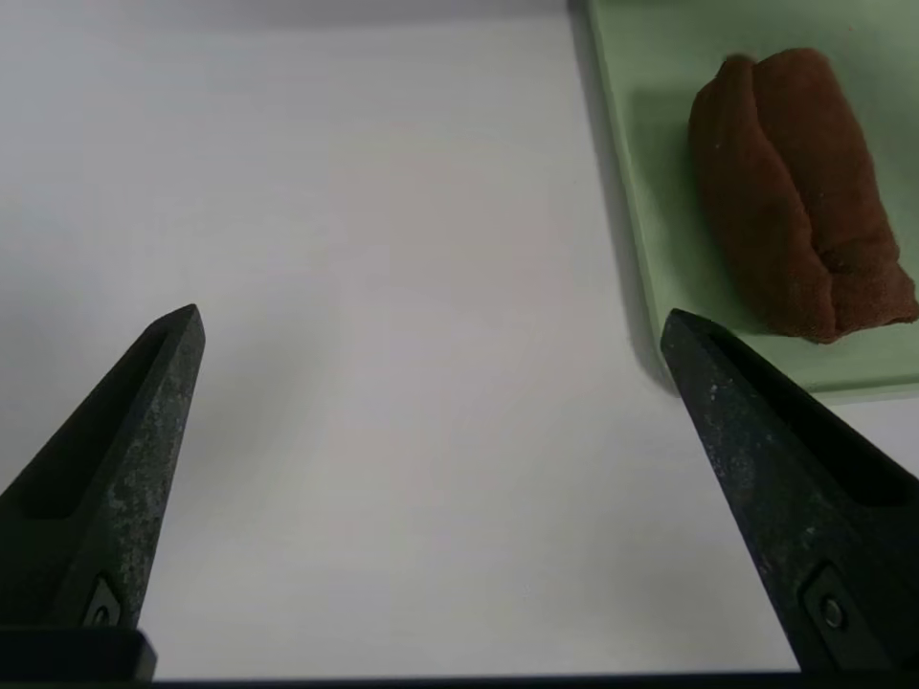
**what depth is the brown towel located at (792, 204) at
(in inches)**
roughly 10.0 in

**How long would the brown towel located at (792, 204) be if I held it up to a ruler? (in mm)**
roughly 131 mm

